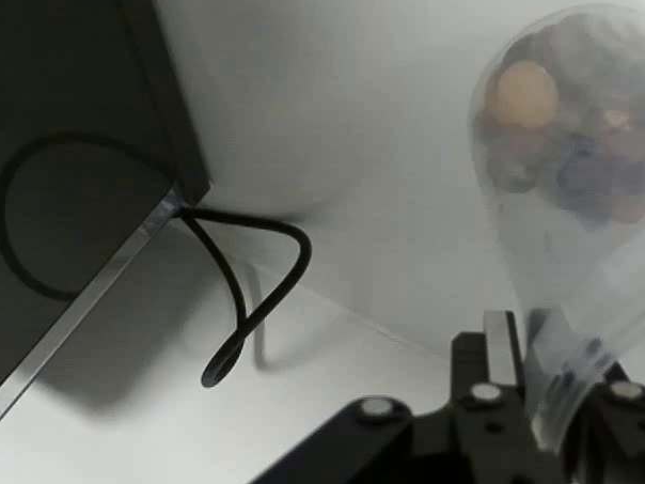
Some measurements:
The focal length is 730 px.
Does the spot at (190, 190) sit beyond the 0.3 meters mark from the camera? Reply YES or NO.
YES
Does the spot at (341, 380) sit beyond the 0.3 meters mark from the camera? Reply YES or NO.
YES
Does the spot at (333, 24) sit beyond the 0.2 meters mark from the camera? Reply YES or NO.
YES
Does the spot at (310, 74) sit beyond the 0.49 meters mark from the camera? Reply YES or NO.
NO
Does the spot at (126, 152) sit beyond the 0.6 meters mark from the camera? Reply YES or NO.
NO
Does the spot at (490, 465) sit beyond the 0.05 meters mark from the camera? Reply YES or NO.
YES
